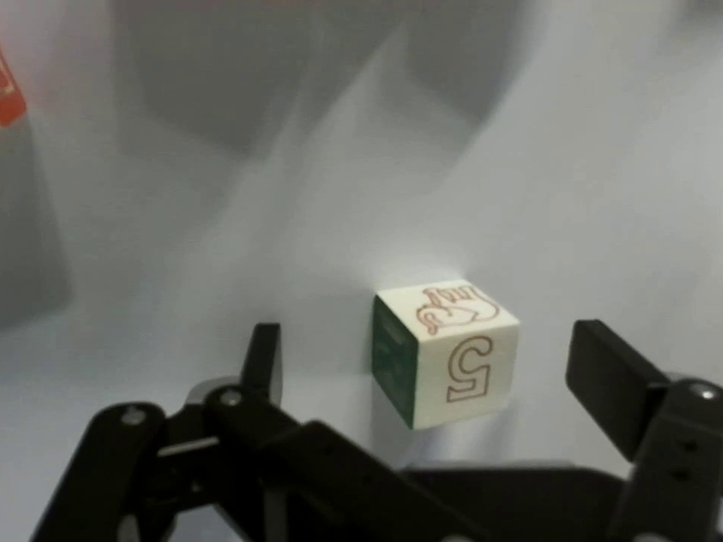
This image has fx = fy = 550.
Question: At which pixel can you see a pale block, and how far away, in cm?
Answer: (x=464, y=368), 14.9 cm

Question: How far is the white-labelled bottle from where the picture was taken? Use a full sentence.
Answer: I can't see the white-labelled bottle here.

Question: please estimate depth for point (x=5, y=263)
Use a full sentence.
Answer: The range from the camera to point (x=5, y=263) is 12.9 cm.

